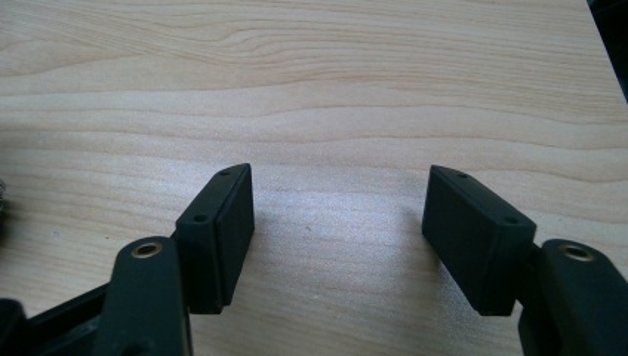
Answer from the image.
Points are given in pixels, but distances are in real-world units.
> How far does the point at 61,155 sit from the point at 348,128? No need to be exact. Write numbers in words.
one hundred ten millimetres
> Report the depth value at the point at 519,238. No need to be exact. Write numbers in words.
sixty-five millimetres
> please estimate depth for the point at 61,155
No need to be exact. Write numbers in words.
one hundred twenty-one millimetres
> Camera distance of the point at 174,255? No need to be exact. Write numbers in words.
sixty-one millimetres
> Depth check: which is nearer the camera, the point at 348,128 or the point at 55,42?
the point at 348,128
